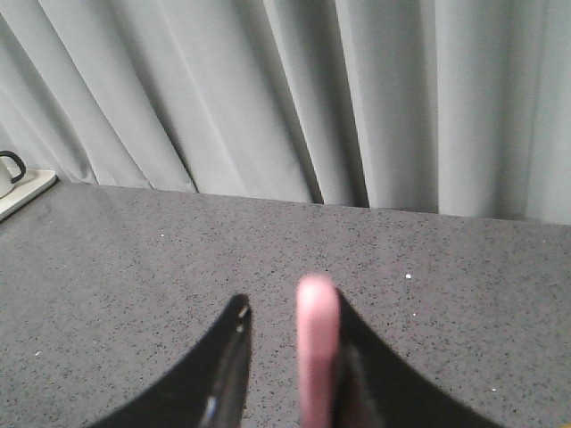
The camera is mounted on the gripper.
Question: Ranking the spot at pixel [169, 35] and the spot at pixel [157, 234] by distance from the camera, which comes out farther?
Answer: The spot at pixel [157, 234].

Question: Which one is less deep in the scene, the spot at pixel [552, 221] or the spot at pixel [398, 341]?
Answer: The spot at pixel [398, 341].

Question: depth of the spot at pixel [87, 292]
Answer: 54.5 cm.

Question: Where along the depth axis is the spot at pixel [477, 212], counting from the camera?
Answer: 48.7 cm.

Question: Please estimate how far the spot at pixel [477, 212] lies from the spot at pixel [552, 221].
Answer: 7.1 cm.

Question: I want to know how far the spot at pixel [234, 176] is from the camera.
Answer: 61.8 cm.

